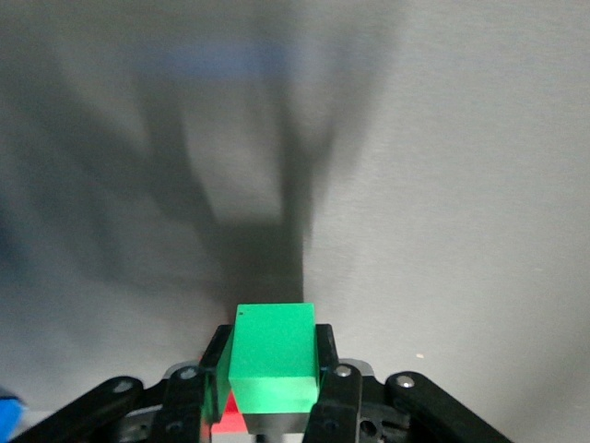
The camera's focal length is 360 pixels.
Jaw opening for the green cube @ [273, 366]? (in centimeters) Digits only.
3.3
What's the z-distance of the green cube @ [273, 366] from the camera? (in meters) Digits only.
0.133
